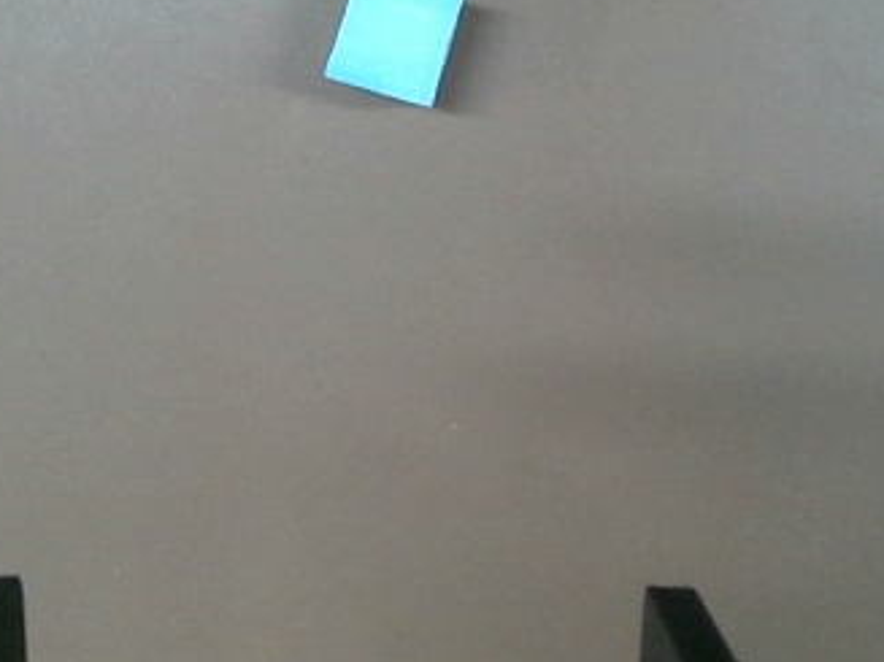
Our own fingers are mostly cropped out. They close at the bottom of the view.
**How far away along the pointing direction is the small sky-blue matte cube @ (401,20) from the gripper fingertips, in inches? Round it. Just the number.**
15

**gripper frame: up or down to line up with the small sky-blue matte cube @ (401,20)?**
up

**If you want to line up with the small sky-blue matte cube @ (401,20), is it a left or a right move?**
right

